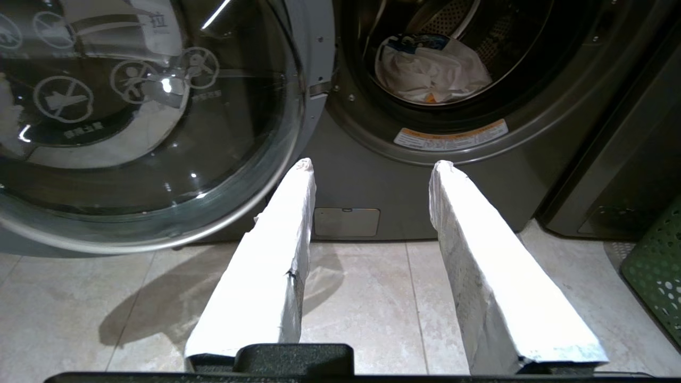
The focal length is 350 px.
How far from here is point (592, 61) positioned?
64.1 cm

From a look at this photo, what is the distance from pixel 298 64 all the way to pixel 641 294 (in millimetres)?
965

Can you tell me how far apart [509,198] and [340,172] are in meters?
0.438

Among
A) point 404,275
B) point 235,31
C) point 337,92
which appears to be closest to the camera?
point 235,31

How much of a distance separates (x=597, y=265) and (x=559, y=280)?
133 millimetres

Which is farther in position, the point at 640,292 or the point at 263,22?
the point at 640,292

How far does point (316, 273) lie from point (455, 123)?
0.488m

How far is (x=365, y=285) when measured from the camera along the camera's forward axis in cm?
86.4

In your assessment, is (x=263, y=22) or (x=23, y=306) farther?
(x=23, y=306)

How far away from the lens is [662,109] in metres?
0.673

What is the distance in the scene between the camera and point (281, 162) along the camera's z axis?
1.895ft

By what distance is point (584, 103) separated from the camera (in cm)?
67.6

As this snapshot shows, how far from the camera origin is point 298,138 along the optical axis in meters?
0.578

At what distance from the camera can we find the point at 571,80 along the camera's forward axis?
66.6 cm

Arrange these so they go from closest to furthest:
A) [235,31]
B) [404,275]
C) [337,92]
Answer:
1. [235,31]
2. [337,92]
3. [404,275]

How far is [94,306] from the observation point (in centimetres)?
81.9

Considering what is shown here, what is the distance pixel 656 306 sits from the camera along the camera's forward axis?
0.803 m

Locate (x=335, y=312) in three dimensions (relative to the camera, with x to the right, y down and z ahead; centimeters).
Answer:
(-0.8, 27.5, 81.7)

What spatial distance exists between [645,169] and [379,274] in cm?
65.5

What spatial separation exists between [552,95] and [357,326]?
63.7cm

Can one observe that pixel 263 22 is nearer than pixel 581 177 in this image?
Yes

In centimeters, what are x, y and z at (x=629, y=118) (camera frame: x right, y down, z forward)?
(59.7, -15.7, 70.7)

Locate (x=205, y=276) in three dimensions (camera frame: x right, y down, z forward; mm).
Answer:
(-335, 204, 877)
